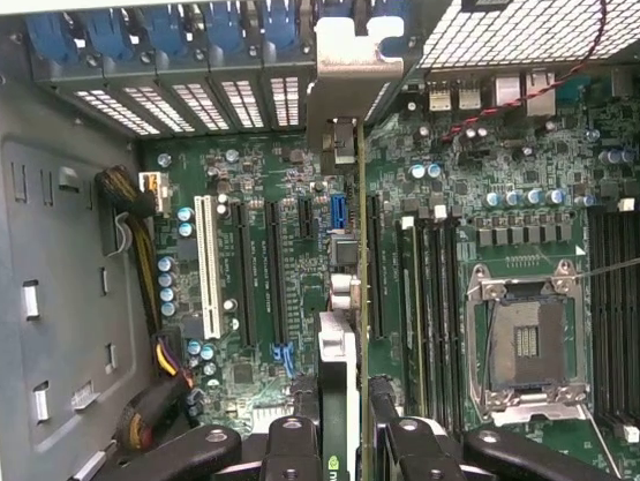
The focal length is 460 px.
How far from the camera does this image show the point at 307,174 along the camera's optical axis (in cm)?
28.3

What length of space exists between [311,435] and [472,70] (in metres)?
0.224

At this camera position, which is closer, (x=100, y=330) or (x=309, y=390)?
(x=309, y=390)

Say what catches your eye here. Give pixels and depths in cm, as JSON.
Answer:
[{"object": "gpu", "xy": [340, 375], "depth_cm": 13.4}, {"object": "empty CPU socket", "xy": [526, 339], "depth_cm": 28.9}]

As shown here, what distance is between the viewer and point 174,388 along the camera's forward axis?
0.748ft

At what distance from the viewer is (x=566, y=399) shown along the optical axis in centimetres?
28.6

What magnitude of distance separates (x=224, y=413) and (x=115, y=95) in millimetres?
195

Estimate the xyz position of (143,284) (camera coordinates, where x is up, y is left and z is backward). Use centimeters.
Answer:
(-2.6, 10.5, -26.8)

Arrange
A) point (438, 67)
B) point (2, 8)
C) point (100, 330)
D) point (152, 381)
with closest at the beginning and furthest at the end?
point (2, 8) < point (100, 330) < point (438, 67) < point (152, 381)

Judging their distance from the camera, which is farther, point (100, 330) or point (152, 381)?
point (152, 381)

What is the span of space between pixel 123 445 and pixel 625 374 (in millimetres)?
304

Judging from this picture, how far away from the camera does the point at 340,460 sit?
13.0cm

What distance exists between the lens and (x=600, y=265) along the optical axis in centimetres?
28.9

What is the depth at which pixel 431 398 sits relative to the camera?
28.5 cm

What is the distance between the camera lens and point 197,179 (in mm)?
280

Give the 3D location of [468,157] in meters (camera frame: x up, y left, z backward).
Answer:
(0.050, -0.089, -0.274)

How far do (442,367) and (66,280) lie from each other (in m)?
0.218

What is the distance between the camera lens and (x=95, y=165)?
22.1 centimetres
